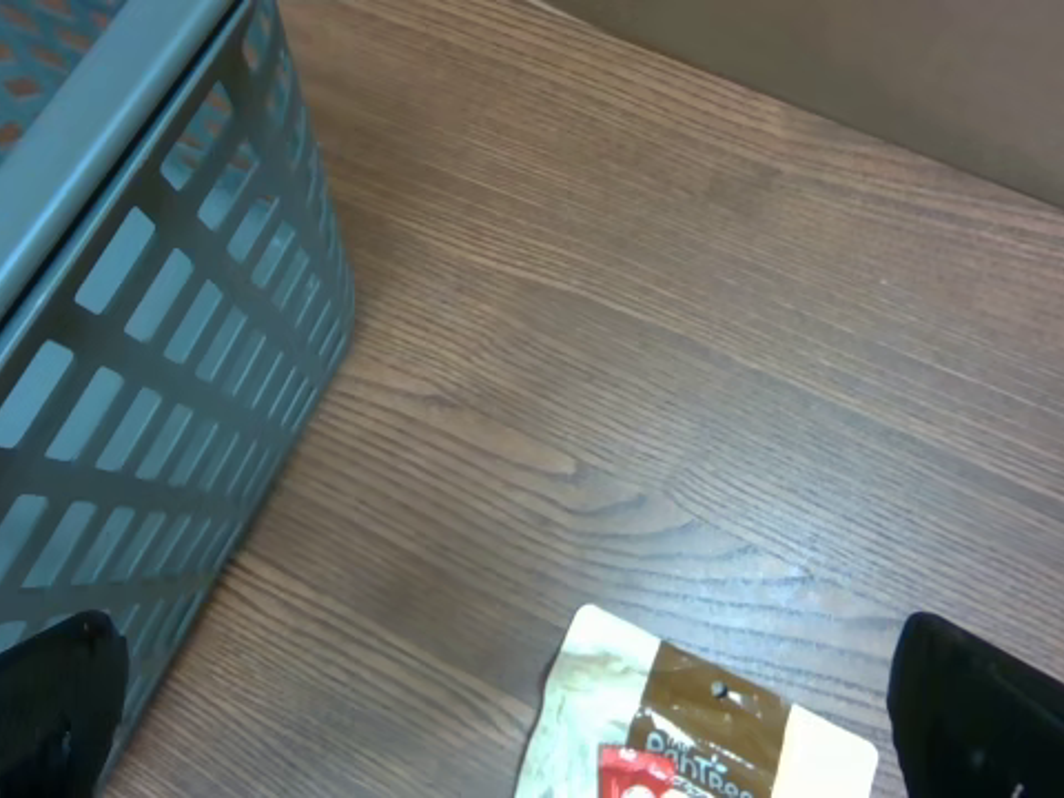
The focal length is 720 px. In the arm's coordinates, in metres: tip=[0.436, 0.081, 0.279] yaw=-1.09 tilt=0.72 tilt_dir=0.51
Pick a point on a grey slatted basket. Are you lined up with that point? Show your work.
Grey slatted basket: pixel (60, 408)
Spot straight below the gripper: (509, 613)
Offset right in the image ≈ -0.109 m
Offset up in the image ≈ 0.051 m
Image right, in the arm's axes = (cos(yaw), sin(yaw)) = (cos(-1.09), sin(-1.09)) = (0.462, -0.887)
Image up, in the arm's axes = (-sin(yaw), cos(yaw)) = (0.887, 0.462)
Move = offset right × image right + offset up × image up = -0.109 × (0.462, -0.887) + 0.051 × (0.887, 0.462) = (-0.005, 0.120) m
Goal = tip + move = (0.436, 0.081) + (-0.005, 0.120) = (0.431, 0.201) m
Length of the move = √((-0.005)² + 0.120²) = 0.120 m
Lined up (within 0.02 m)? 0.120 ≥ 0.02, so no
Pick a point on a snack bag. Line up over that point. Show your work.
Snack bag: pixel (641, 699)
Spot straight below the gripper: (509, 613)
Offset right in the image ≈ 0.065 m
Offset up in the image ≈ -0.040 m
Image right, in the arm's axes = (cos(yaw), sin(yaw)) = (cos(-1.09), sin(-1.09)) = (0.462, -0.887)
Image up, in the arm's axes = (-sin(yaw), cos(yaw)) = (0.887, 0.462)
Move = offset right × image right + offset up × image up = 0.065 × (0.462, -0.887) + (-0.040) × (0.887, 0.462) = (-0.005, -0.076) m
Goal = tip + move = (0.436, 0.081) + (-0.005, -0.076) = (0.431, 0.005) m
Length of the move = √((-0.005)² + (-0.076)²) = 0.076 m
Lined up to begin with (within 0.02 m)? 0.076 ≥ 0.02, so no
